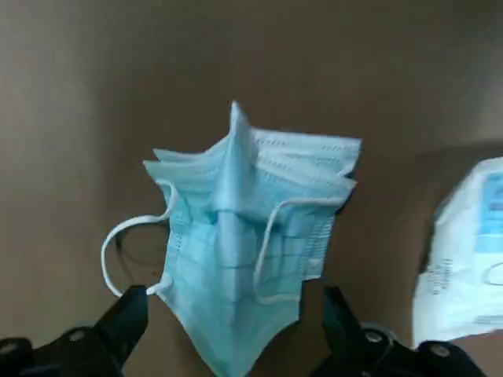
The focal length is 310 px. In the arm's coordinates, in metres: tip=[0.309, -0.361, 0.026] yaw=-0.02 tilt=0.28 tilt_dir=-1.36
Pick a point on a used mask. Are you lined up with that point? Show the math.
Used mask: at (254, 200)
Where the gripper would land: (236, 291)
Offset right in the picture ≈ 0.010 m
Offset up in the picture ≈ 0.044 m
Picture right, in the arm's axes = (cos(yaw), sin(yaw)) = (cos(-0.02), sin(-0.02)) = (1.000, -0.020)
Picture up, in the arm's axes = (-sin(yaw), cos(yaw)) = (0.020, 1.000)
Move = offset right × picture right + offset up × picture up = 0.010 × (1.000, -0.020) + 0.044 × (0.020, 1.000) = (0.011, 0.044) m
Target = tip + move = (0.309, -0.361) + (0.011, 0.044) = (0.320, -0.317) m
Length of the move = √(0.011² + 0.044²) = 0.045 m
Lined up (within 0.02 m)? 0.045 ≥ 0.02, so no
